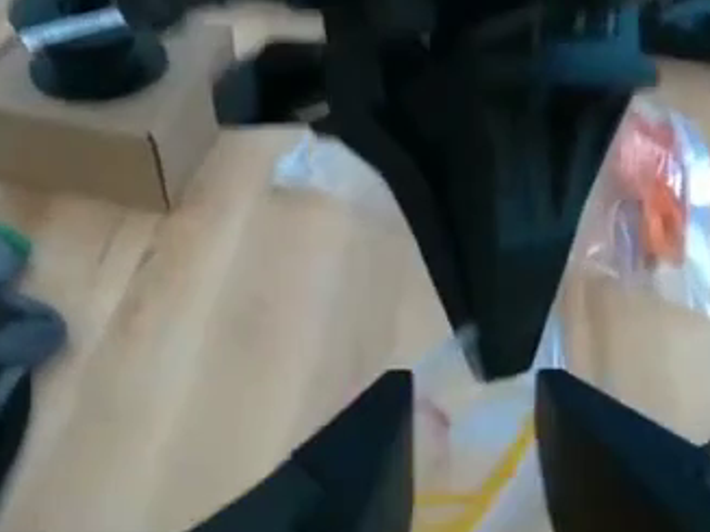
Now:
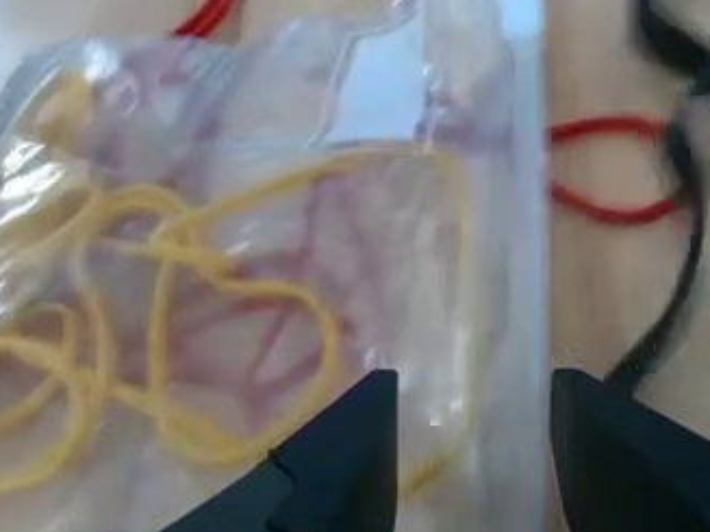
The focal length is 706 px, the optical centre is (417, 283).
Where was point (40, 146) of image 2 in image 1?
out of view
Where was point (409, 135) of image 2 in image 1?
out of view
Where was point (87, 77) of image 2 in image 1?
out of view
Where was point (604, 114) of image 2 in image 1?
out of view
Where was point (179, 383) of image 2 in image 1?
out of view
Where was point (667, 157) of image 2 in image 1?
out of view
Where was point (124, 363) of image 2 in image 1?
out of view
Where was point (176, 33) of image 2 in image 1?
out of view
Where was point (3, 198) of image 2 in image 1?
out of view
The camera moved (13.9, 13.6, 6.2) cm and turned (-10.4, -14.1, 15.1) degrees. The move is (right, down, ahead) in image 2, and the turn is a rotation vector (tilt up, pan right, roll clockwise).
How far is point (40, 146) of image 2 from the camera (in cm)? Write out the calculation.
Match in image 1: out of view, so can't triangulate
Depth ≈ 19.7 cm
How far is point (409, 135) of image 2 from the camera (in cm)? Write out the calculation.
Match in image 1: out of view, so can't triangulate
Depth ≈ 16.2 cm
